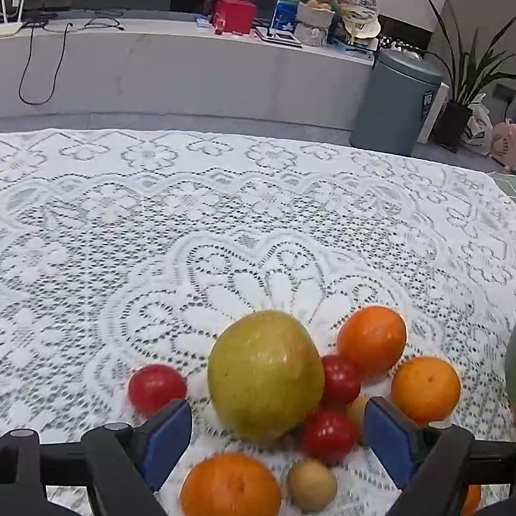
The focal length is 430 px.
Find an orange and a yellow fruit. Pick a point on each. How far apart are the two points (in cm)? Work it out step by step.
Orange: at (228, 488), depth ≈ 17.8 cm
Yellow fruit: at (263, 365), depth ≈ 20.5 cm
Offset across the image ≈ 5.4 cm
Depth offset = 20.5 - 17.8 = 2.7 cm
Distance = √(offset across the image² + depth offset²) = √(5.4² + 2.7²) = 6.0 cm
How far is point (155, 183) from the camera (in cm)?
38.9
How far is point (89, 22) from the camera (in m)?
1.170
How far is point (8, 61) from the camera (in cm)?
105.4
